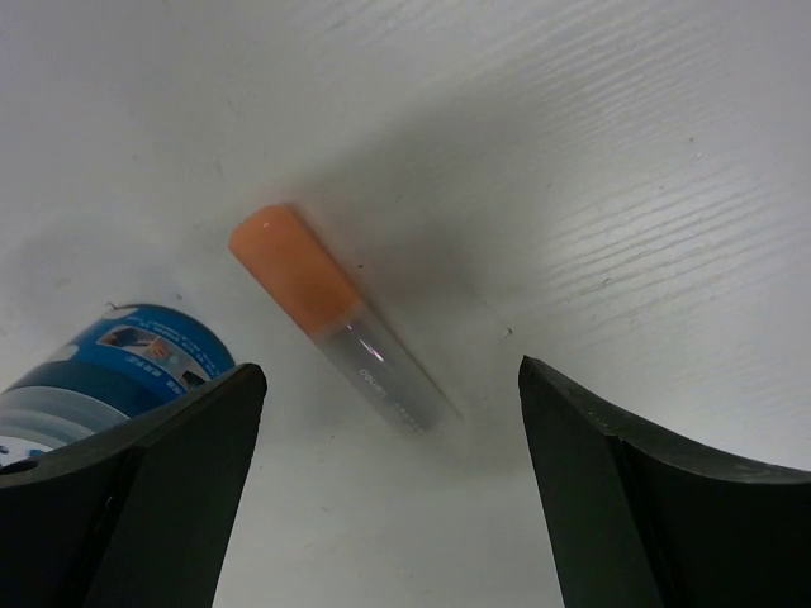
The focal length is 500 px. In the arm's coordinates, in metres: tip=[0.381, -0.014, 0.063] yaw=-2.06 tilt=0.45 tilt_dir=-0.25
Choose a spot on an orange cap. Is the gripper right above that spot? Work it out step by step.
Orange cap: pixel (274, 243)
Going straight down, the gripper lands at: (405, 316)
Gap right in the image ≈ -0.041 m
Gap up in the image ≈ 0.030 m
Image right, in the arm's axes = (cos(yaw), sin(yaw)) = (cos(-2.06), sin(-2.06)) = (-0.470, -0.883)
Image up, in the arm's axes = (-sin(yaw), cos(yaw)) = (0.883, -0.470)
Move = gap right × image right + gap up × image up = -0.041 × (-0.470, -0.883) + 0.030 × (0.883, -0.470) = (0.046, 0.022) m
New position = tip + move = (0.381, -0.014) + (0.046, 0.022) = (0.427, 0.008) m
Distance to move = √(0.046² + 0.022²) = 0.051 m
Lined up (within 0.02 m)? 0.051 ≥ 0.02, so no
